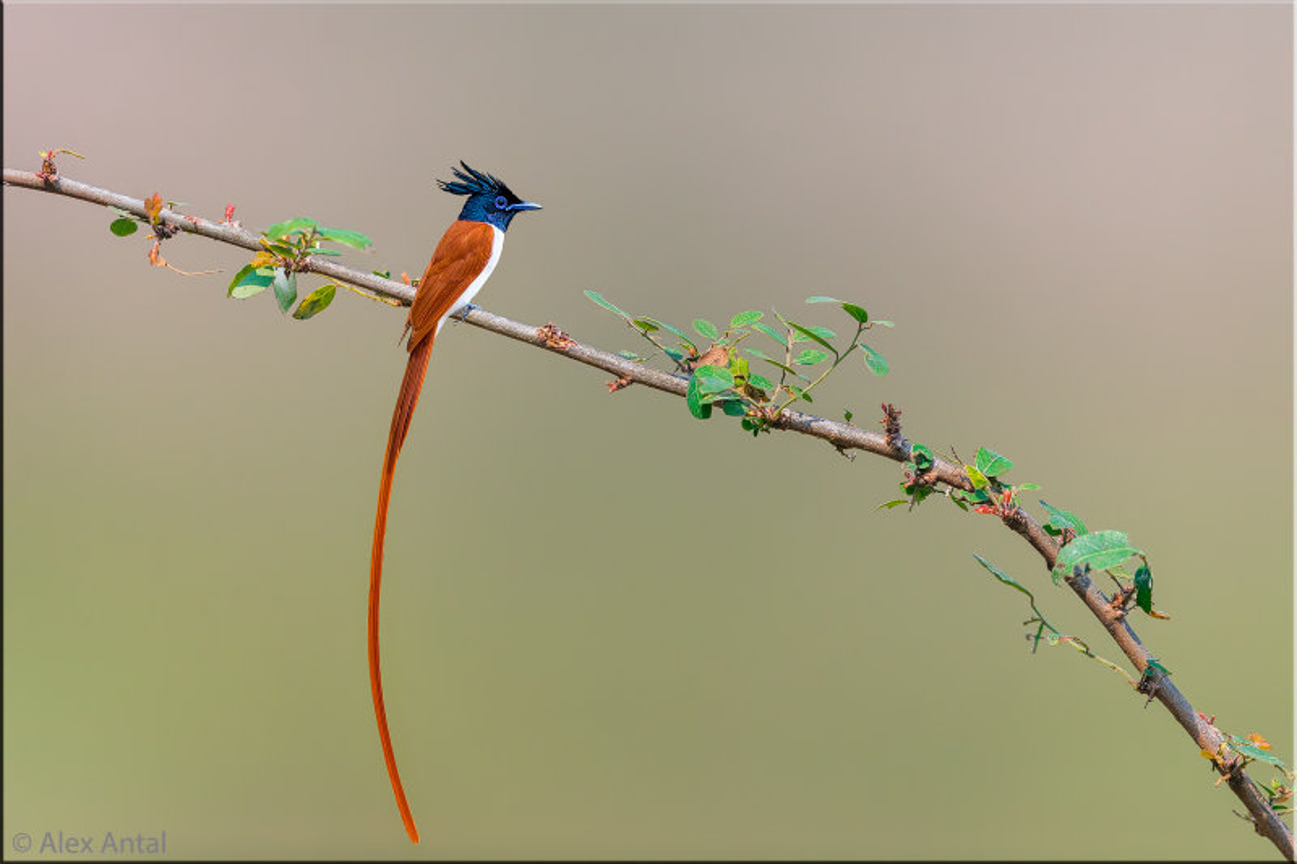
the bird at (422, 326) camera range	88 cm
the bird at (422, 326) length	43 cm
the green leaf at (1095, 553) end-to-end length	4 cm
